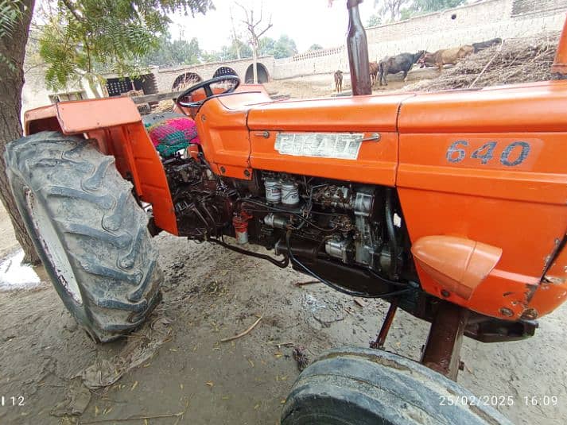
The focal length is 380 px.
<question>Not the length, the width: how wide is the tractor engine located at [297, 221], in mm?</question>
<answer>502 millimeters.</answer>
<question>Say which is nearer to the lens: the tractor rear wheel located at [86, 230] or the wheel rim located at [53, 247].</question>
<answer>The tractor rear wheel.</answer>
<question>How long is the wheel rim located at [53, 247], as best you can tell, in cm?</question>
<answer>77.0 centimeters.</answer>
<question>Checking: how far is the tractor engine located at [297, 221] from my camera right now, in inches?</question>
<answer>82.9 inches.</answer>
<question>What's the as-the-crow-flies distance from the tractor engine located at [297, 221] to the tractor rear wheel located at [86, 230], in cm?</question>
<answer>112.5 centimeters.</answer>
